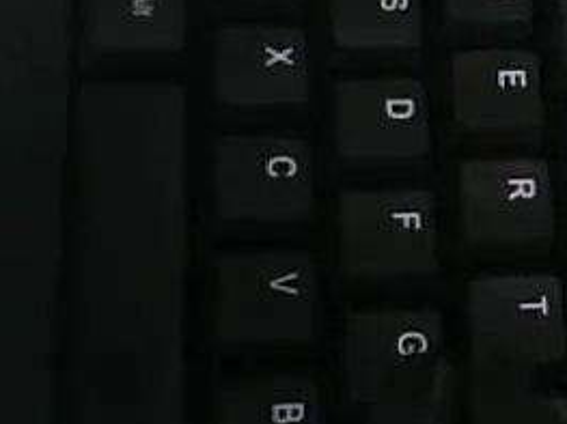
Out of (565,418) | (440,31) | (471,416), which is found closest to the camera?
(471,416)

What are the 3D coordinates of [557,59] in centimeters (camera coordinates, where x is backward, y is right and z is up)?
(-17.1, 4.5, 2.5)

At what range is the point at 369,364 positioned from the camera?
0.519 ft

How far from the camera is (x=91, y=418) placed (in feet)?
0.522

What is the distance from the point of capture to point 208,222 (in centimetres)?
16.7

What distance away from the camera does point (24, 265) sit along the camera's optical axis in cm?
16.9

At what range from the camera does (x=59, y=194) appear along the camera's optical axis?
171 mm

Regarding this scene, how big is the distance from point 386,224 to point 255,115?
28 mm

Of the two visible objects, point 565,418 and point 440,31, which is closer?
point 565,418

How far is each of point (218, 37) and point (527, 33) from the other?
5.1 cm

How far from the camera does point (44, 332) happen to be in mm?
165

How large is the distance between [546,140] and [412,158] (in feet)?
0.074

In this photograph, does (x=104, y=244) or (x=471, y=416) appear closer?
(x=471, y=416)

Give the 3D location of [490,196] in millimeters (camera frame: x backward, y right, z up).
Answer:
(-165, 32, 2)

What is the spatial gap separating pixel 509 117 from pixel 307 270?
41 millimetres

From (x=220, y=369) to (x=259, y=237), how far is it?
0.068 feet

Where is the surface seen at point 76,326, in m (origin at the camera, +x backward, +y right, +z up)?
(-0.164, -0.030, -0.017)

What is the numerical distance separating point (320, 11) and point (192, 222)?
0.134ft

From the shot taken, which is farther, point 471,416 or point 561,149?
point 561,149

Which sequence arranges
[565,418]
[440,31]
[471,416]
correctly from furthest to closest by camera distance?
1. [440,31]
2. [565,418]
3. [471,416]

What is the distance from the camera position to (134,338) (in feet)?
0.530

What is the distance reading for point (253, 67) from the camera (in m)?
0.172

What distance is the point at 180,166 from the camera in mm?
168
